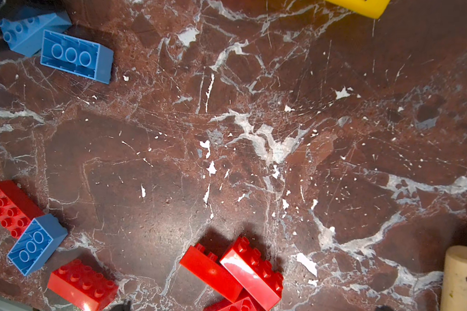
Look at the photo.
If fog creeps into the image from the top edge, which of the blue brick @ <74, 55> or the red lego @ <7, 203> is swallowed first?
the blue brick
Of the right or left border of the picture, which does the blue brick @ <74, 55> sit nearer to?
left
